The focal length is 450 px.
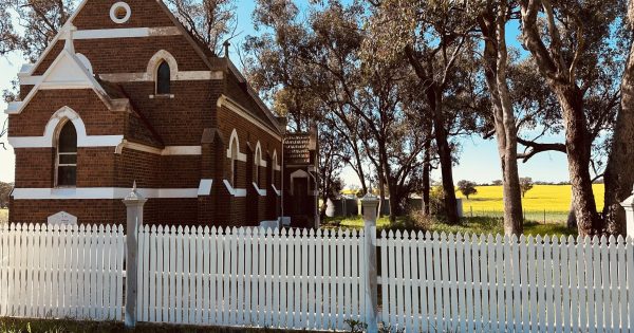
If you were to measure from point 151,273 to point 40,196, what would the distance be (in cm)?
716

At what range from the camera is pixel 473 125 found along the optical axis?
3388cm

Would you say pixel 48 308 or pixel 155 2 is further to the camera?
pixel 155 2

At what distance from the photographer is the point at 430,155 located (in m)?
38.9

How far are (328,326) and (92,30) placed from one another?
46.0 ft

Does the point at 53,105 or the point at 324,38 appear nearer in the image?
the point at 53,105

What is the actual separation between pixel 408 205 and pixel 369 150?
29.9 feet

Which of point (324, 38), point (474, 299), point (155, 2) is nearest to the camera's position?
point (474, 299)

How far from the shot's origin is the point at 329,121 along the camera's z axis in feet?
134

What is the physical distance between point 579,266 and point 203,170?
11382 millimetres

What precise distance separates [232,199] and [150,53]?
19.6ft

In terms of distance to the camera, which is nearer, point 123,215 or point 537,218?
point 123,215

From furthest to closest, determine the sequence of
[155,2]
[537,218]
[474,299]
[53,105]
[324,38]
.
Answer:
[537,218] → [324,38] → [155,2] → [53,105] → [474,299]

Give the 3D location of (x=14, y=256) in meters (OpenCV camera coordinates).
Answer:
(-5.89, 1.75, 8.83)

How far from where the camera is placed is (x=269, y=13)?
35062mm

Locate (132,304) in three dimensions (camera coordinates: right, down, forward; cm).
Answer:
(-343, 258, 845)

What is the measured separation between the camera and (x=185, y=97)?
627 inches

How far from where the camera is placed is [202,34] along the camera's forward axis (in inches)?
1336

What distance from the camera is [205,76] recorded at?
52.0 ft

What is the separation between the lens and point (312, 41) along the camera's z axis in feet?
111

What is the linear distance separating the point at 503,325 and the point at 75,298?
7.73 meters

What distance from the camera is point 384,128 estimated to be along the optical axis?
36.3 metres

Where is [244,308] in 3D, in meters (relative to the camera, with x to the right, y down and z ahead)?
(-1.33, 2.60, 8.34)
